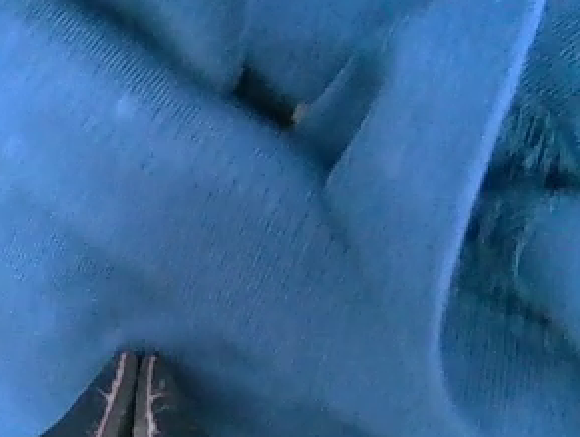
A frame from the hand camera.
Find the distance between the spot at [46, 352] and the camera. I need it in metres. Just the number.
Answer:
0.141
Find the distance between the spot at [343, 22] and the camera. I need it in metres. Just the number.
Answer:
0.120
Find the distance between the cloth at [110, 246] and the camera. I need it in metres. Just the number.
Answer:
0.128
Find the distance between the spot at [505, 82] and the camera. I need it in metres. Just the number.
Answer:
0.102
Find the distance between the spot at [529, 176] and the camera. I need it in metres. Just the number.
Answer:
0.122
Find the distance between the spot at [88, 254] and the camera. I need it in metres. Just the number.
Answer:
0.132
